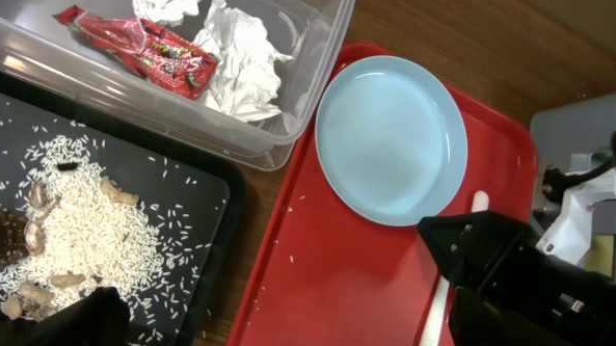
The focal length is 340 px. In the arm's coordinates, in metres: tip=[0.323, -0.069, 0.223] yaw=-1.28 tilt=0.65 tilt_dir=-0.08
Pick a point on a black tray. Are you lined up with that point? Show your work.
Black tray: pixel (211, 200)
Spot straight below the gripper: (222, 255)
Error right in the image ~ -0.012 m
Error up in the image ~ 0.052 m
Image right, in the arm's axes = (cos(yaw), sin(yaw)) = (cos(-1.28), sin(-1.28)) = (0.287, -0.958)
Image up, in the arm's axes = (-sin(yaw), cos(yaw)) = (0.958, 0.287)
Move = error right * image right + error up * image up = -0.012 * (0.287, -0.958) + 0.052 * (0.958, 0.287) = (0.046, 0.026) m
Target = tip + move = (0.323, -0.069) + (0.046, 0.026) = (0.369, -0.043) m
Distance to move = sqrt(0.046**2 + 0.026**2) = 0.053 m
Lined up (within 0.02 m)? 0.053 >= 0.02, so no
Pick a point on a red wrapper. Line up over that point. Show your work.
Red wrapper: pixel (160, 56)
Spot straight below the gripper: (222, 255)
Error right in the image ~ -0.063 m
Error up in the image ~ 0.176 m
Image right, in the arm's axes = (cos(yaw), sin(yaw)) = (cos(-1.28), sin(-1.28)) = (0.287, -0.958)
Image up, in the arm's axes = (-sin(yaw), cos(yaw)) = (0.958, 0.287)
Move = error right * image right + error up * image up = -0.063 * (0.287, -0.958) + 0.176 * (0.958, 0.287) = (0.151, 0.111) m
Target = tip + move = (0.323, -0.069) + (0.151, 0.111) = (0.474, 0.042) m
Distance to move = sqrt(0.151**2 + 0.111**2) = 0.187 m
Lined up already (within 0.02 m)? 0.187 >= 0.02, so no
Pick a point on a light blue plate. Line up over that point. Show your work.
Light blue plate: pixel (391, 133)
Spot straight below the gripper: (222, 255)
Error right in the image ~ 0.182 m
Error up in the image ~ 0.134 m
Image right, in the arm's axes = (cos(yaw), sin(yaw)) = (cos(-1.28), sin(-1.28)) = (0.287, -0.958)
Image up, in the arm's axes = (-sin(yaw), cos(yaw)) = (0.958, 0.287)
Move = error right * image right + error up * image up = 0.182 * (0.287, -0.958) + 0.134 * (0.958, 0.287) = (0.181, -0.136) m
Target = tip + move = (0.323, -0.069) + (0.181, -0.136) = (0.504, -0.205) m
Distance to move = sqrt(0.181**2 + (-0.136)**2) = 0.226 m
Lined up already (within 0.02 m)? 0.226 >= 0.02, so no
